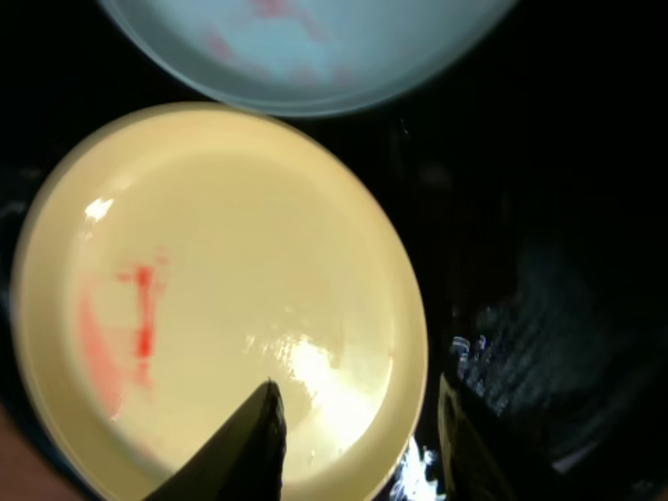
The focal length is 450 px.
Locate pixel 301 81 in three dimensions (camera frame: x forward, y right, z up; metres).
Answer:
(0.178, -0.013, 0.067)

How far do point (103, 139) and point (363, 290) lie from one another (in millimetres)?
123

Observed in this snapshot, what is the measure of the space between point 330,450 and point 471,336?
0.077 metres

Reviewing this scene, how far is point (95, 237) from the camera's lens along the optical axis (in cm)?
20.8

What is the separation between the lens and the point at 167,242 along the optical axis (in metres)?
0.201

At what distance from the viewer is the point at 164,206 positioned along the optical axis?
19.9cm

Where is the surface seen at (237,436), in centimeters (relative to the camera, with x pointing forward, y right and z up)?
(7.5, -1.6, -3.1)

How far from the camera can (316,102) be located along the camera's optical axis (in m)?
0.178

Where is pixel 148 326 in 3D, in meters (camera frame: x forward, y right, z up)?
(0.209, -0.085, -0.035)

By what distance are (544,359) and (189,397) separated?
0.153m

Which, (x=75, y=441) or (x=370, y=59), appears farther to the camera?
(x=75, y=441)

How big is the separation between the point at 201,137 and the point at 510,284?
0.450ft

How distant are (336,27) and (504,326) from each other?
0.131 metres

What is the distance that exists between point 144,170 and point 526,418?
0.188 meters

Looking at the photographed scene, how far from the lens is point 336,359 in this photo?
0.614ft

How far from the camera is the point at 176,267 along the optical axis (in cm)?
20.1

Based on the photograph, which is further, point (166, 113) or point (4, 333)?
point (4, 333)

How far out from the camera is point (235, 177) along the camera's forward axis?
0.620 feet

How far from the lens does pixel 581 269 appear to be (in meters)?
0.162

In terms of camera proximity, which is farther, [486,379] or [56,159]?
[56,159]

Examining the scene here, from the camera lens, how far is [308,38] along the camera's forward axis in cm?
17.5
